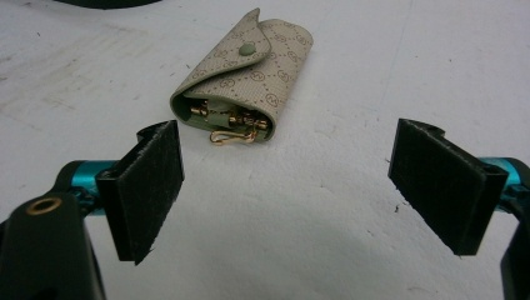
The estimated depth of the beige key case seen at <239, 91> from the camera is 5.8 inches.
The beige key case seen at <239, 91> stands 1.3 inches high.
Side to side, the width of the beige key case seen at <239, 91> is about 2.2 inches.
